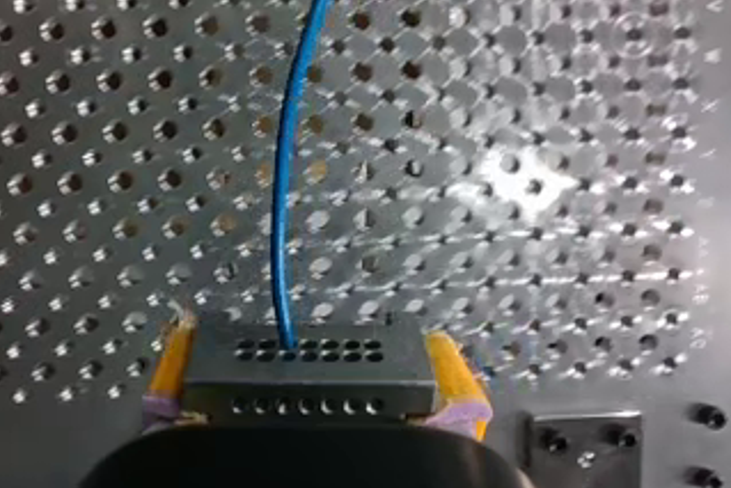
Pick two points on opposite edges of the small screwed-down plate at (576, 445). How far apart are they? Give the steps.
Actual size ≈ 5.3 cm
Opposite edges: (516, 457), (640, 457)
Size in the image = 640 - 516 = 124 px
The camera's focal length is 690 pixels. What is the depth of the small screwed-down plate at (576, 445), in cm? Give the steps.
Depth = focal length × actual size / size in the image = 690 × 5.3 / 124 = 29.5 cm
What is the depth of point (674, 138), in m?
0.286
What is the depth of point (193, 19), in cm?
27.2
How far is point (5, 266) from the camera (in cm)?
28.6
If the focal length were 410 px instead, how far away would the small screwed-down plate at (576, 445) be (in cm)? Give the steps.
Depth = focal length × actual size / size in the image = 410 × 5.3 / 124 = 17.5 cm
